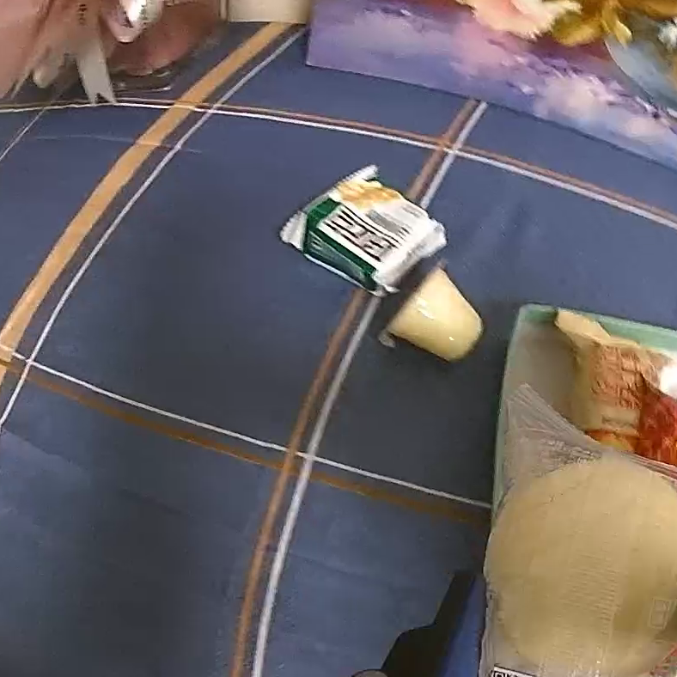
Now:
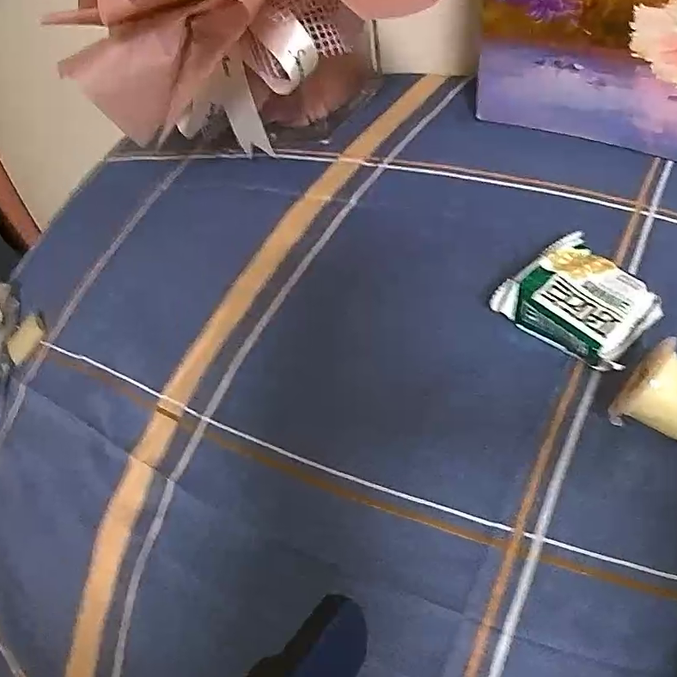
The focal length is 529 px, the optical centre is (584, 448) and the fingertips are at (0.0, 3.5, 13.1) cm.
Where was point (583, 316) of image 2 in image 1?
[362, 243]
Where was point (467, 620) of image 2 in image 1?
[246, 539]
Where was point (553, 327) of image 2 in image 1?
[335, 255]
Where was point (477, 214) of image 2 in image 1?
[289, 155]
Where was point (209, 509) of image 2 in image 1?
[33, 450]
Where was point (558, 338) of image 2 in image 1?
[340, 265]
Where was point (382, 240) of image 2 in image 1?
[200, 182]
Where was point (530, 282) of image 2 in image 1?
[317, 212]
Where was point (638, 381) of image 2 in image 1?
[409, 303]
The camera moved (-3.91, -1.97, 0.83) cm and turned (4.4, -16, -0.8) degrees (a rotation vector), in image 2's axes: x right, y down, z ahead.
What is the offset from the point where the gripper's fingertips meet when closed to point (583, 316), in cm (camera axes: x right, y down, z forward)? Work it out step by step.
Same point in image 1: (362, 243)
Lens distortion: too large to triangulate
Depth by eye ≈ 25.2 cm
Right of the camera = (x - centre x) * depth / focal length = (583 - 584) * 25.2 / 529 = 0.0 cm
Down from the camera = (y - centre y) * depth / focal length = (316 - 448) * 25.2 / 529 = -6.3 cm
From the fingertips = (right, down, depth) - fingertips = (0.0, -6.3, 25.2) - (0.0, 3.5, 13.1) = (0.0, -9.8, 12.1) cm
Between the fingers? no
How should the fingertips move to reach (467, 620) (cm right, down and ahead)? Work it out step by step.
Same point in image 1: (246, 539)
Lens distortion: significant, but it mostly cancels in the depth
With the camera's turn undone = (246, 539) rotated by (-4.4, 16, 0.8) degrees = (422, 565)
Shift in y = 565 - 620 = -55 px
Pixels from centre = 565 - 448 = 117 px
Depth = (focal length * move down - pixels from centre * move ahead) / shift = (529 * (-1.97) - 117 * 0.83) / (-55) = (-1042.13 - 97.11) / (-55) = -1139.24 / (-55) = 20.7 cm
Right of the camera ≈ -4.8 cm
Down from the camera ≈ 7.1 cm
From the fingertips = (right, down, depth) - fingertips = (-4.8, 7.1, 20.7) - (0.0, 3.5, 13.1) = (-4.8, 3.6, 7.6) cm
Between the fingers? no
